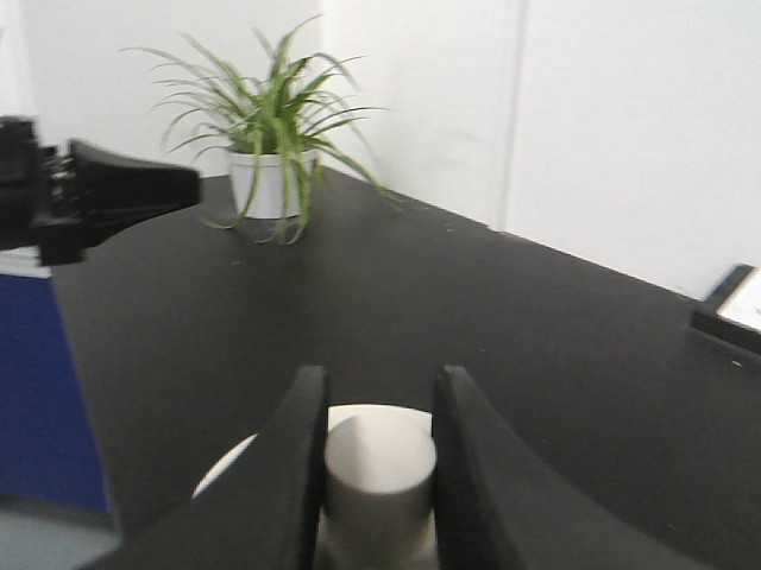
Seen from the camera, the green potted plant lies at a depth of 110.6 centimetres.
